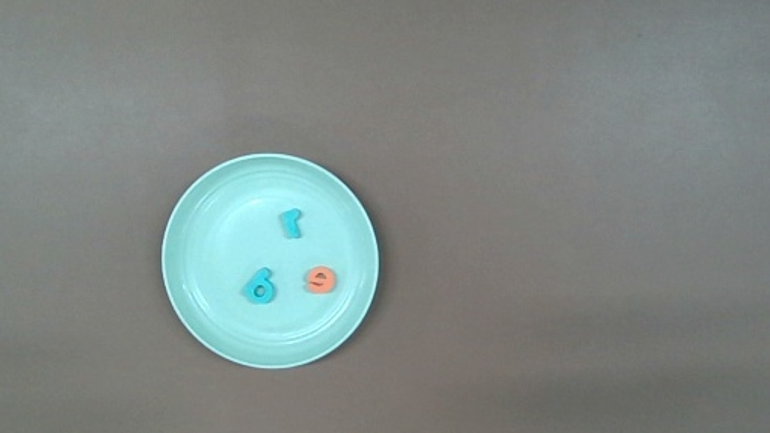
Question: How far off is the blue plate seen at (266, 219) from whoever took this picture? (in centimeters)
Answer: 54.8 cm

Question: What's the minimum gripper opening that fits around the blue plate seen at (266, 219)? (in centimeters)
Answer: 19.8 cm

